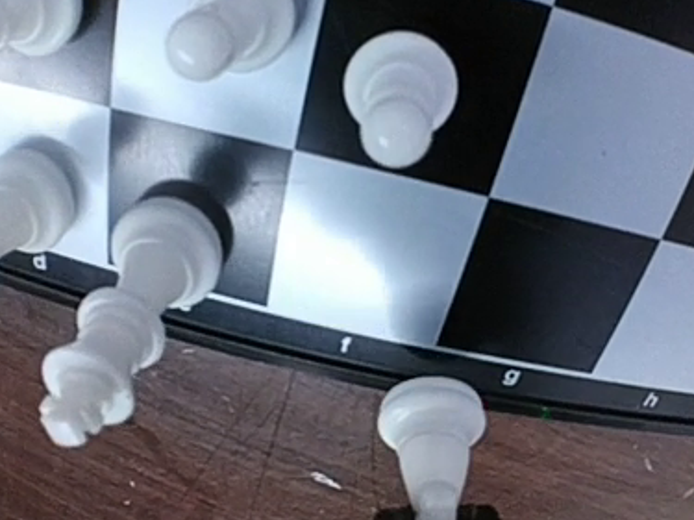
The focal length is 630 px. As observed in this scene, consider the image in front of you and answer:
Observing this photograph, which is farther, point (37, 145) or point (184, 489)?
point (184, 489)

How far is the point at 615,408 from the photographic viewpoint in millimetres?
120

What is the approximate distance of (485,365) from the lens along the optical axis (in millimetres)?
116

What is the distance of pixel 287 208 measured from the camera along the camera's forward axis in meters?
0.102

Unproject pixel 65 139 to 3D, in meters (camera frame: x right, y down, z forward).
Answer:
(-0.049, -0.020, 0.100)

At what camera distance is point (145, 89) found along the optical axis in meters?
0.093

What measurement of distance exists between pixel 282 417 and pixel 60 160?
83 mm

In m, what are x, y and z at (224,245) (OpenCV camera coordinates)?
(-0.021, -0.002, 0.107)

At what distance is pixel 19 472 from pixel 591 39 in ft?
0.697

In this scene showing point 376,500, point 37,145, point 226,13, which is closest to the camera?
point 226,13

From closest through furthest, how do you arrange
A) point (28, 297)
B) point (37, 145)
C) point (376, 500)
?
point (37, 145) < point (28, 297) < point (376, 500)

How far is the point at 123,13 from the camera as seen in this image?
87 millimetres

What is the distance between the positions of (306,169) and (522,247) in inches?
1.48

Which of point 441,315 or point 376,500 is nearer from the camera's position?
point 441,315

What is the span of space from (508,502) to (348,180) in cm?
11.4

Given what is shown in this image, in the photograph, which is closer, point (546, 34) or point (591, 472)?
point (546, 34)

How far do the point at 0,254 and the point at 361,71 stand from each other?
2.56 inches

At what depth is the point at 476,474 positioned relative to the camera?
0.522 ft

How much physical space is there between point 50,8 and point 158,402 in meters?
0.106

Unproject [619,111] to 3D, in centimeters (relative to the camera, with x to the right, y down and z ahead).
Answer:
(4.1, -2.2, 8.6)

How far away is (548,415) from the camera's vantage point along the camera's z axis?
0.121 metres

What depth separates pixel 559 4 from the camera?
0.079 m

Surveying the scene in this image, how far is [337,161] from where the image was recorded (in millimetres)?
96
